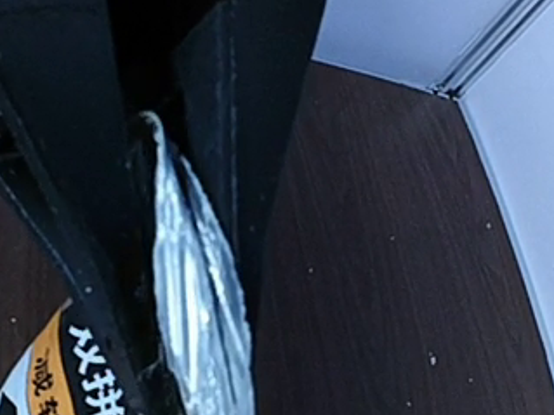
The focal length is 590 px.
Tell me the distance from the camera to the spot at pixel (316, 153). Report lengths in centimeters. 59.4 centimetres
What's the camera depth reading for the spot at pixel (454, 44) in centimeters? 77.0 centimetres
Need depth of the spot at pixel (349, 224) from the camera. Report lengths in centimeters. 56.0 centimetres
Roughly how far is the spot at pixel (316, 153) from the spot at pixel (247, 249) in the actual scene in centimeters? 49.9 centimetres
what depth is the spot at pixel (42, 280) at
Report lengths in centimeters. 40.0 centimetres
